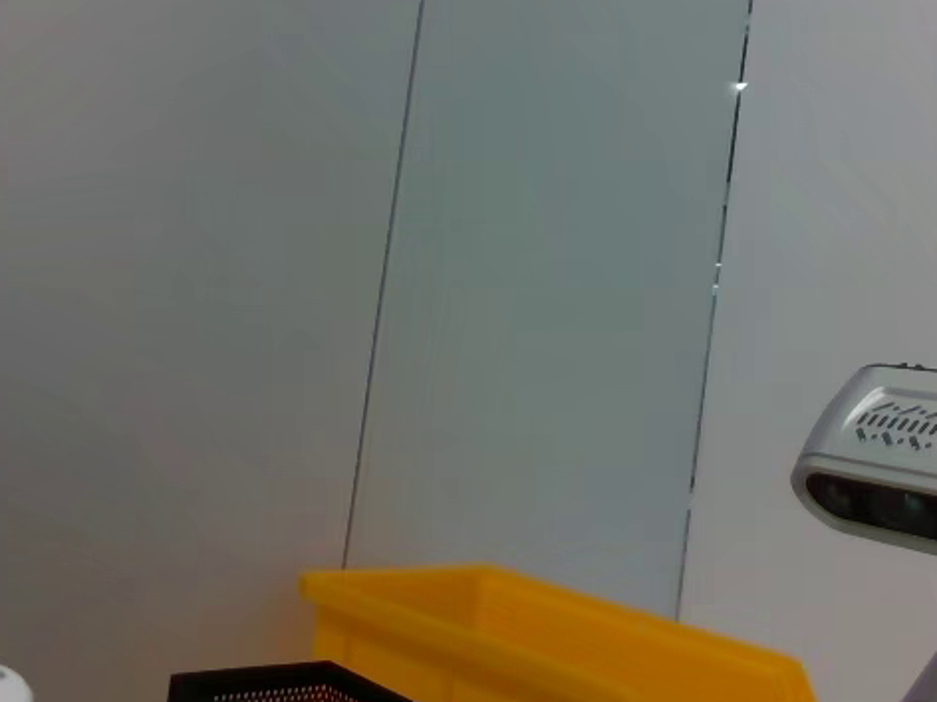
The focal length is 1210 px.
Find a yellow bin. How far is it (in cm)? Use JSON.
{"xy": [493, 647], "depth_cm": 49.2}
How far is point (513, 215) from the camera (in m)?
0.75
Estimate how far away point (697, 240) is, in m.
0.94
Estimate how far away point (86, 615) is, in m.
0.52
